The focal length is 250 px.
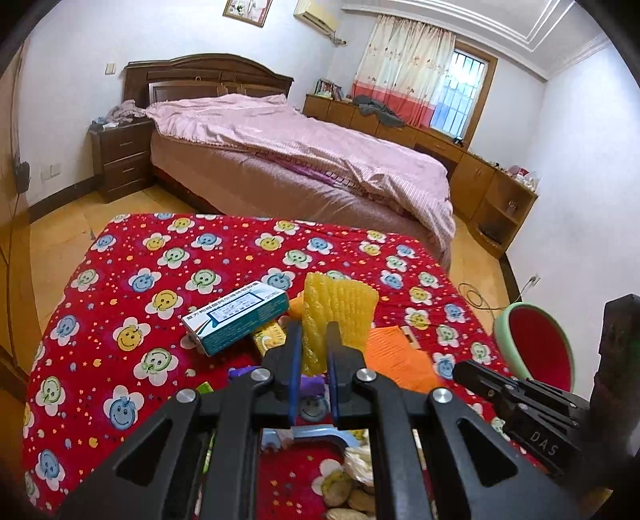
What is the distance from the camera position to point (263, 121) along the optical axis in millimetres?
1527

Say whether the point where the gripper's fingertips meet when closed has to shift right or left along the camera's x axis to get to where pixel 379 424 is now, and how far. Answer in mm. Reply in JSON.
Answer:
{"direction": "right", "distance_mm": 17}

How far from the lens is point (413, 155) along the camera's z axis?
5.785ft

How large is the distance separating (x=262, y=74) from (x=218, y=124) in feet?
4.98

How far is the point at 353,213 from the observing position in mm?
855

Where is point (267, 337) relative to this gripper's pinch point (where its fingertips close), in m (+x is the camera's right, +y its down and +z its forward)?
(-0.042, 0.027, 0.070)

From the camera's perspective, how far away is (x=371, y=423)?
61 mm

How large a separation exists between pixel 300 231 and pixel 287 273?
101 mm

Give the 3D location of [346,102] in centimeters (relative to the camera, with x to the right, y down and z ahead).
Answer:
(39.8, -222.9, 283.7)

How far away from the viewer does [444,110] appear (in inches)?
103.39

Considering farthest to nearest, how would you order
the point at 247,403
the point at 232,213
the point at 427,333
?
the point at 232,213
the point at 427,333
the point at 247,403

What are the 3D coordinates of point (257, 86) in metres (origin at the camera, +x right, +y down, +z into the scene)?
(-0.640, -1.903, 2.074)

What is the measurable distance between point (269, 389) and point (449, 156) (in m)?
3.21

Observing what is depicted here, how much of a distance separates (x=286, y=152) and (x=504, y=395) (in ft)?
3.42

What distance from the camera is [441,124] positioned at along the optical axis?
273.5 centimetres

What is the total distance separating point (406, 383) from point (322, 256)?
204 mm

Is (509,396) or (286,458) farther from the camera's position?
(286,458)

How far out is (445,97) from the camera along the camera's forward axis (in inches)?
98.60

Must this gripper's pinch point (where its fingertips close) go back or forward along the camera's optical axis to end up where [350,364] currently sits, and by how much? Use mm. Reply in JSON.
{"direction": "back", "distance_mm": 48}

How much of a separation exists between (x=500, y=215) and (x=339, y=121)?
2337 millimetres

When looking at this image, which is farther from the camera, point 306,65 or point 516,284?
point 306,65

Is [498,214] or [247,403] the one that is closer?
[247,403]

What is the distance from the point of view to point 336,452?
0.15 meters

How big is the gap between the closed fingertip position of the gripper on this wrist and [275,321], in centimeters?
9.6

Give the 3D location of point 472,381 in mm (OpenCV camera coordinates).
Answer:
(111, 83, 135)

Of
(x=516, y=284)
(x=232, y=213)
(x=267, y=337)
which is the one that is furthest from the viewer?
(x=516, y=284)

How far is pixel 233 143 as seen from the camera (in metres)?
1.02
